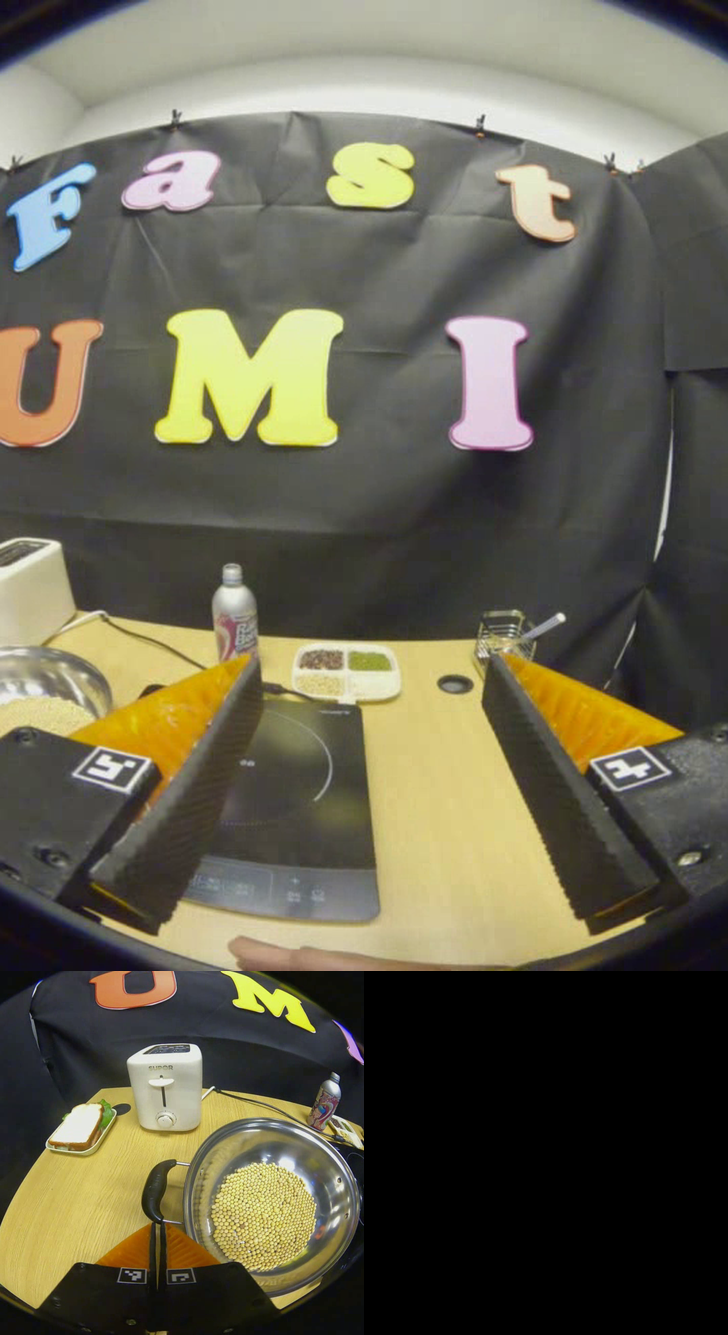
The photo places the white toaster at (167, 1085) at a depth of 22.3 cm.
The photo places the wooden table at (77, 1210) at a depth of 19.0 cm.
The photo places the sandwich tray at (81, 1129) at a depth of 25.8 cm.
